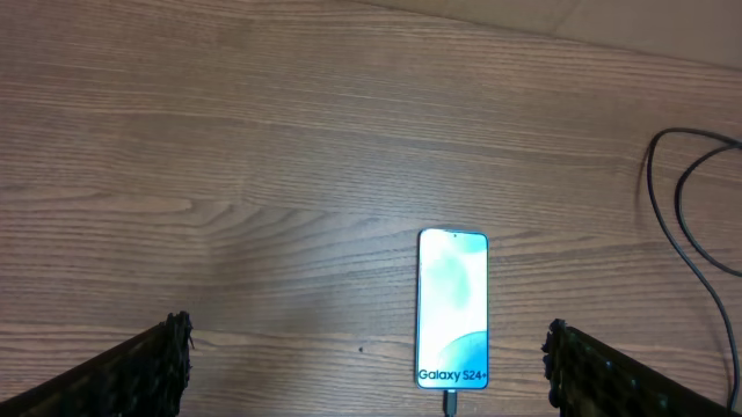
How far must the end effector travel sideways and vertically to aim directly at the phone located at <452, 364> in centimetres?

right: 8.0 and down: 22.9

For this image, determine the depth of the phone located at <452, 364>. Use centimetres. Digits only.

37.1

